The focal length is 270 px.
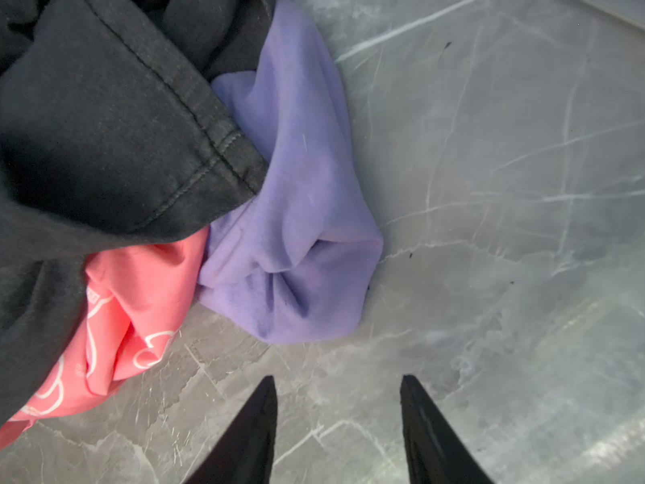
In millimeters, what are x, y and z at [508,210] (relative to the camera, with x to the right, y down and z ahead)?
(82, -13, 115)

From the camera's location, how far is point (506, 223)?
115mm

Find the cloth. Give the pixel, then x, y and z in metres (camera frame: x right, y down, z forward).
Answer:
(296,209), at (-0.011, -0.013, 0.117)

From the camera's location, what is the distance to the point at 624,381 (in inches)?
3.77

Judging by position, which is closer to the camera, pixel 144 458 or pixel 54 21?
pixel 54 21

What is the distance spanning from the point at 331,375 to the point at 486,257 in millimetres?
99

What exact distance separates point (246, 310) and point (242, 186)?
0.202ft

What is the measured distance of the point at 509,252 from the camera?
114 millimetres

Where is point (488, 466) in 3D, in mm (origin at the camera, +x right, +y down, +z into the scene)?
(72, 90, 116)

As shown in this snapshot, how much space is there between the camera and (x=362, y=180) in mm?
148

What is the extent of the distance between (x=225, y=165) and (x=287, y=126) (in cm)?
3.1

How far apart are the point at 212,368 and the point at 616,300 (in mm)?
221

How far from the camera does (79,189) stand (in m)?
0.13

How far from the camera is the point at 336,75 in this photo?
15.1cm

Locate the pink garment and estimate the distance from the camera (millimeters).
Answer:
[137,310], 131 millimeters

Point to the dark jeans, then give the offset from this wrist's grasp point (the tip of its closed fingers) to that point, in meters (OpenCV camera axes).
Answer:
(107, 138), offset (-0.100, -0.091, 0.029)

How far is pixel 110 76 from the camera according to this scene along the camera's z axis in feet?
0.39

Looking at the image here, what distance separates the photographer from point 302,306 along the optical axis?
135 mm

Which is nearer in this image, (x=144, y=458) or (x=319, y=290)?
(x=319, y=290)

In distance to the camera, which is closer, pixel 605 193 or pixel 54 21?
pixel 605 193
